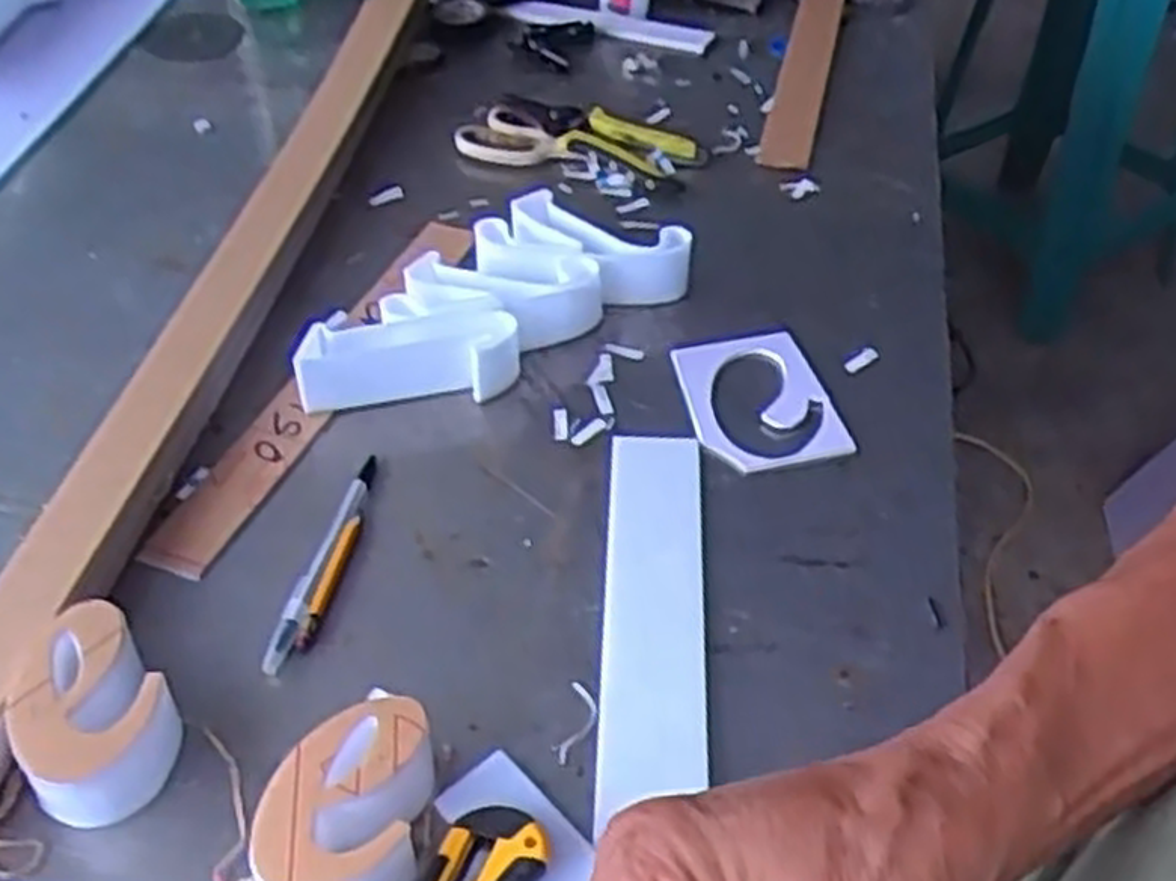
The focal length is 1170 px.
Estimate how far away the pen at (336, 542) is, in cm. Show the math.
Opposite edges: (376, 457), (268, 676)
Physical size parallel to the image plane ≈ 12.9 cm
Size in pixels = √((376 − 268)² + (676 − 457)²) = 244 px
Distance from the camera = focal length × physical size / size in pixels = 1170 × 12.9 / 244 = 61.9 cm
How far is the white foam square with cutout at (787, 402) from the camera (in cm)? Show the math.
Opposite edges: (671, 353), (855, 450)
Physical size parallel to the image plane ≈ 12.6 cm
Size in pixels = √((855 − 671)² + (450 − 353)²) = 208 px
Distance from the camera = focal length × physical size / size in pixels = 1170 × 12.6 / 208 = 70.9 cm
